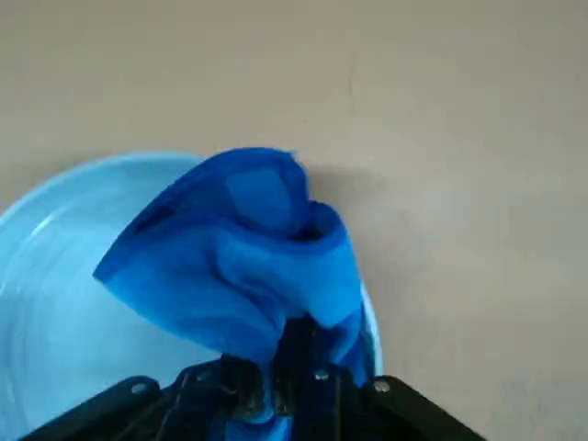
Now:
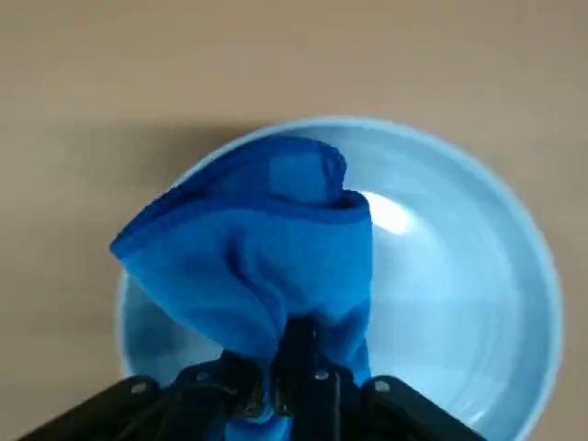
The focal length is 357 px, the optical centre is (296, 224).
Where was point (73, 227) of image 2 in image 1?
out of view
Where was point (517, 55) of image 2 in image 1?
[351, 99]
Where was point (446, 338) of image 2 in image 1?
hidden
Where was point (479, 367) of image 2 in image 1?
hidden
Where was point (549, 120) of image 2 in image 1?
[383, 159]
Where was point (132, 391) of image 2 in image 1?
on the gripper
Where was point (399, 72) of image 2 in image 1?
[244, 108]
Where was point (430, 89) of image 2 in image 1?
[273, 125]
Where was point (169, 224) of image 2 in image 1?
moved
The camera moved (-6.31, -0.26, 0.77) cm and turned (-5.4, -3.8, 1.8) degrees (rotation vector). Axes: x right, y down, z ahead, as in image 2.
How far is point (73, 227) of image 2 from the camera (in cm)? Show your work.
Same point in image 1: out of view, so can't triangulate
Depth ≈ 18.2 cm
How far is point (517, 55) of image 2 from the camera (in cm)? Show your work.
Same point in image 1: (351, 99)
Lens distortion: small
With the camera's turn undone = (351, 99) rotated by (5.4, 3.8, -1.8) degrees = (373, 56)
Parallax in x = 373 − 517 = -144 px
Pixels from centre = 373 − 296 = 77 px
Depth = (focal length × move right − pixels from centre × move ahead) ÷ parallax = (357 × (-6.31) − 77 × 0.77) ÷ (-144) = (-2252.67 − 59.29) ÷ (-144) = -2311.96 ÷ (-144) = 16.1 cm
